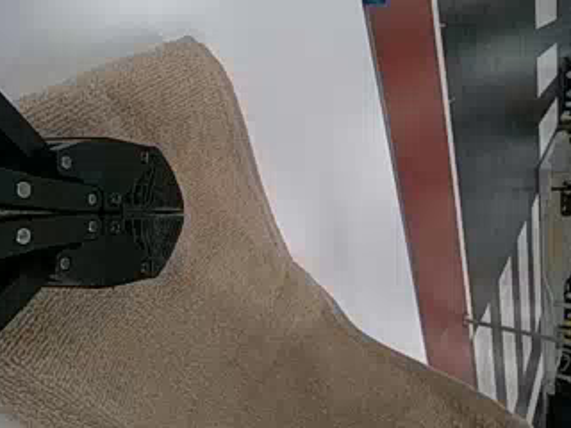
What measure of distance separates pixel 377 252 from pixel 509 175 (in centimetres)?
452.4

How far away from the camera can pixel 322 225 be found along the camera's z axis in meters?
0.346

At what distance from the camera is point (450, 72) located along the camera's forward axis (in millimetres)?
2732

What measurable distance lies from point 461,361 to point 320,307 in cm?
348.2

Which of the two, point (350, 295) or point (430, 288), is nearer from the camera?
point (350, 295)

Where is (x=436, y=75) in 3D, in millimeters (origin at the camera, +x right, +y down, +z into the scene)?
(1037, -949, 2570)

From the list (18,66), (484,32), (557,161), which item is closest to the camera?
(18,66)

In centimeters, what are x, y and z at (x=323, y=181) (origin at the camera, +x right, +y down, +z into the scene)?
(3.5, -2.9, 34.4)

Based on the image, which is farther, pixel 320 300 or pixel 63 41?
pixel 320 300

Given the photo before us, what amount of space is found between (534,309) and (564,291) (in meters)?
3.096

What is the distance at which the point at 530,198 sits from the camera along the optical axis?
5150 millimetres

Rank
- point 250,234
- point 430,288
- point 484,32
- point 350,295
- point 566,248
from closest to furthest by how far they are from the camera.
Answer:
point 250,234 → point 350,295 → point 430,288 → point 484,32 → point 566,248

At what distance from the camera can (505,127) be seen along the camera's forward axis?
3.983 meters

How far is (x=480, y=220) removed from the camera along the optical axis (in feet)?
11.323

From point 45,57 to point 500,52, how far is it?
4522 millimetres

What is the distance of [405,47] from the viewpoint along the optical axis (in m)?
2.215

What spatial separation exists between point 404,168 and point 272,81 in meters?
2.110

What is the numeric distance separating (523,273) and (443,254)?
118.54 inches

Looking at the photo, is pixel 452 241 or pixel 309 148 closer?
pixel 309 148

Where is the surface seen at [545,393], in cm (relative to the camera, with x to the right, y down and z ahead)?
(477.2, 330.3, 672.1)

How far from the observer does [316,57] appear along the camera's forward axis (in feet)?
1.074

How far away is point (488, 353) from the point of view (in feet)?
12.657

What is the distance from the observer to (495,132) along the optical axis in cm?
367.8
